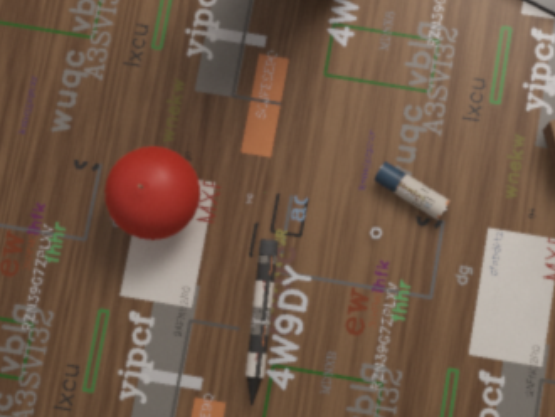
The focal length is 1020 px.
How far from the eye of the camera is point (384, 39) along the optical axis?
0.954m

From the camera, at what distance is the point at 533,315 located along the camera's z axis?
35.83 inches

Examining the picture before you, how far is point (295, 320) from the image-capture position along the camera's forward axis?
93.4cm

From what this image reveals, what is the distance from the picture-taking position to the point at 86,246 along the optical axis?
963 millimetres

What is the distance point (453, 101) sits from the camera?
0.940m

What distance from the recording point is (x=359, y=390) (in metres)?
0.920

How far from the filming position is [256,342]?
91.8 centimetres
